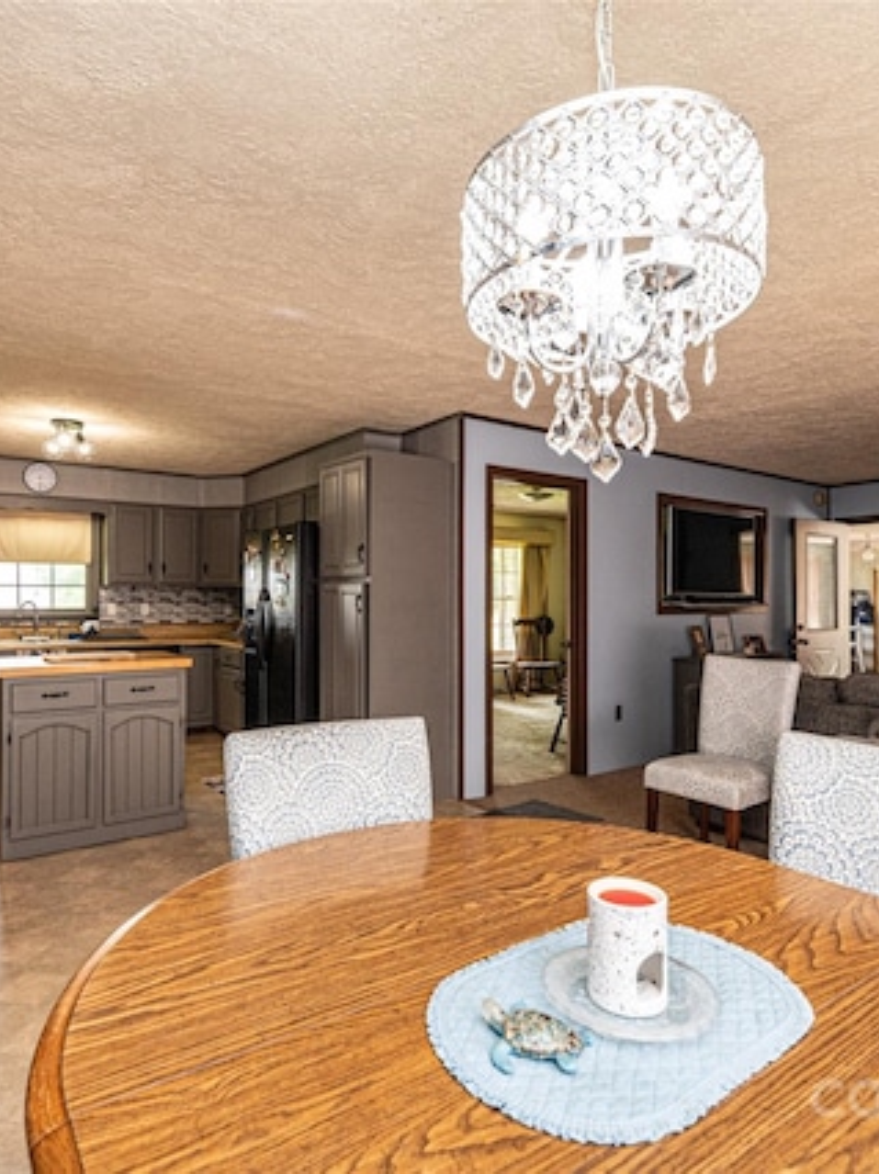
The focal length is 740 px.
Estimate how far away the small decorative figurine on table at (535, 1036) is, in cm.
77.9
